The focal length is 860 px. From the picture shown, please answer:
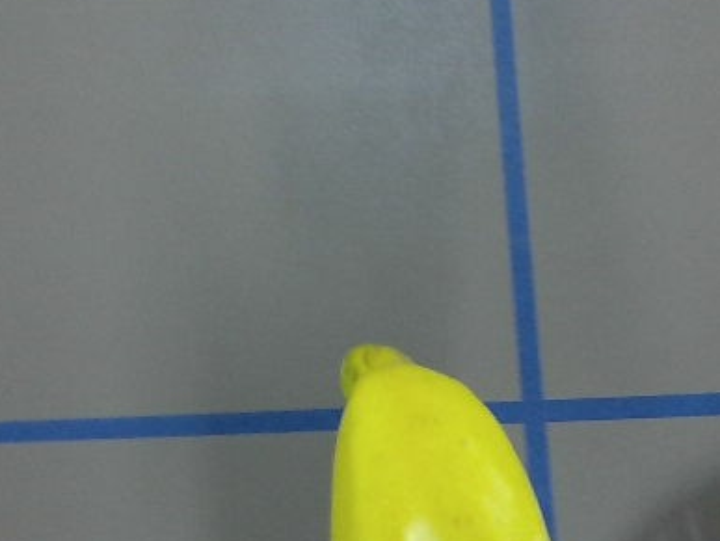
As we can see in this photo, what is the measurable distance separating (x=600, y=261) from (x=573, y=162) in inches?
1.97

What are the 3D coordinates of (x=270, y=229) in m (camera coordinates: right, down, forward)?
(-0.045, -0.021, 0.431)

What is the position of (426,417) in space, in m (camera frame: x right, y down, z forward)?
(0.012, 0.027, 0.160)

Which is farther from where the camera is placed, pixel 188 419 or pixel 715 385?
pixel 188 419

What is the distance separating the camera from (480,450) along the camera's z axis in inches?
6.09

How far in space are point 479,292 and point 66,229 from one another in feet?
0.701

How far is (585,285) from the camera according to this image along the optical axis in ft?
1.339

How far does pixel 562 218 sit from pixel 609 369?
0.075 m

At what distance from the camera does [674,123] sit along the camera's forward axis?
413mm

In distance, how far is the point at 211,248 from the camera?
17.08 inches

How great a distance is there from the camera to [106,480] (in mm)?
425

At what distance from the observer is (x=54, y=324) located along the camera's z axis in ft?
1.440

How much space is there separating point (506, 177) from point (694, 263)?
97 mm

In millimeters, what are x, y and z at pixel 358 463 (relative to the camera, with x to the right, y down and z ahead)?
(0, 35, 158)

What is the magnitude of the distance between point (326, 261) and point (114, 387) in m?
0.123

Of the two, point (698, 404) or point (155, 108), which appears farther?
point (155, 108)

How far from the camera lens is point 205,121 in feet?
1.455

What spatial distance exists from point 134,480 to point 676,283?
0.276 meters

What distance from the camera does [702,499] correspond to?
0.389 metres

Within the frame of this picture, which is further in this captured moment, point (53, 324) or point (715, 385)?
point (53, 324)

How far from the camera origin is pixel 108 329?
435mm
